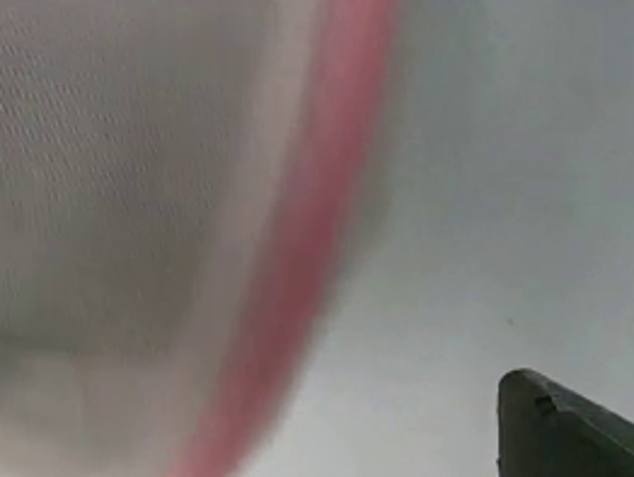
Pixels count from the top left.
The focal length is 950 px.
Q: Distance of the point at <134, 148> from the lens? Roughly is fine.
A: About 15 cm.
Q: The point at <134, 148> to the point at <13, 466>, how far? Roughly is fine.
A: About 6 cm.
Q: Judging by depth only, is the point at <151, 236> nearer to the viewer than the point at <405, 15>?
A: Yes.
